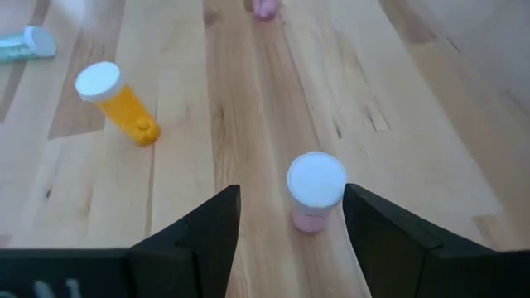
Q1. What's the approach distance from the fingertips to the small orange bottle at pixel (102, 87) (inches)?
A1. 2 in

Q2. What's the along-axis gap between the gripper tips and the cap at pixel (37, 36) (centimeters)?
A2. 17 cm

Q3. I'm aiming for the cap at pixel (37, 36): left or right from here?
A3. Left

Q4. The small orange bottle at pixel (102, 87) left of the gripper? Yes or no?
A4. Yes

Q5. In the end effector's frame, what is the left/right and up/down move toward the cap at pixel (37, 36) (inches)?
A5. Left by 9 in, then up by 3 in

